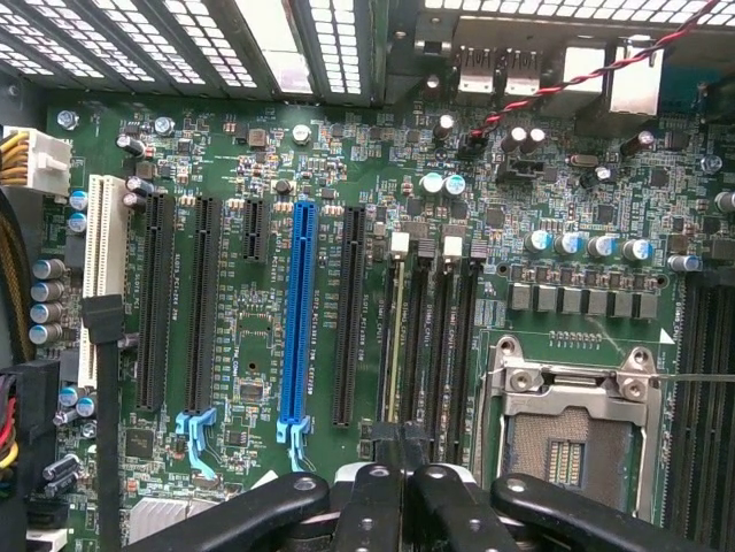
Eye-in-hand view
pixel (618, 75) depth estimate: 158 millimeters
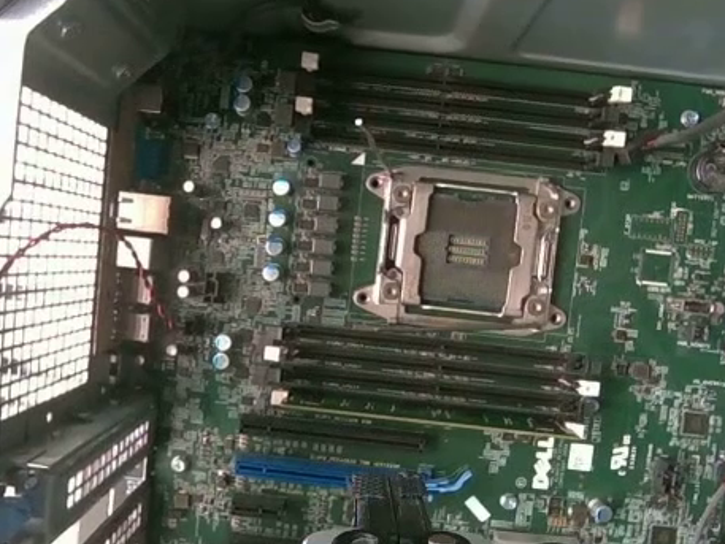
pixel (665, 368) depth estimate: 307 millimeters
